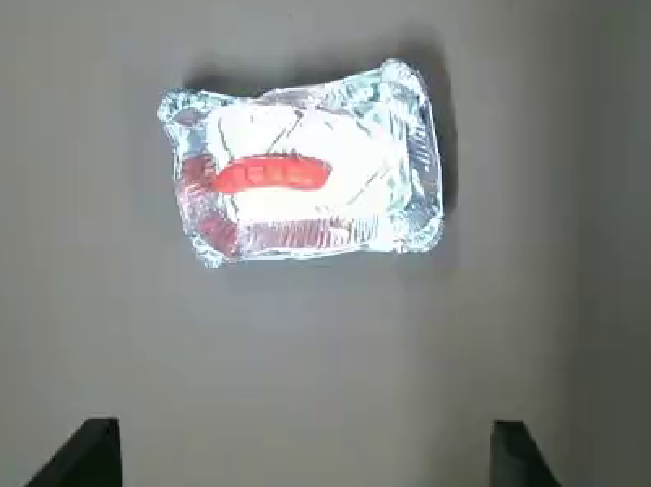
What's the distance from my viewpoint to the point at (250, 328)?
About 0.627 m.
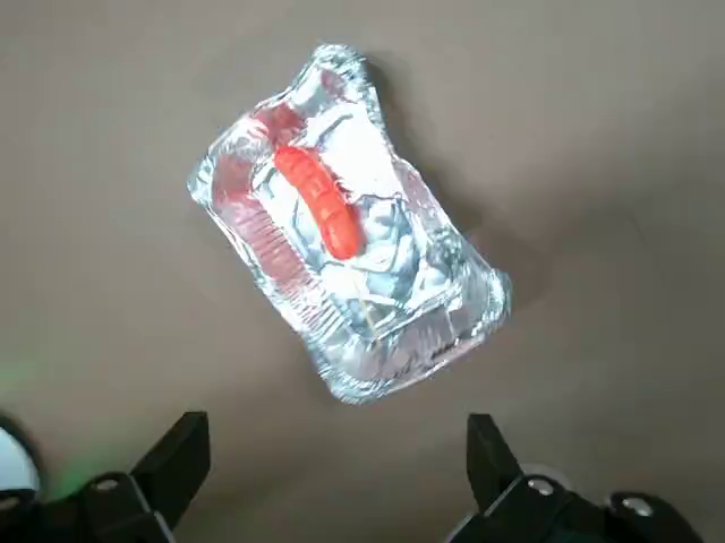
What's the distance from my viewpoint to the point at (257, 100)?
About 0.342 m.
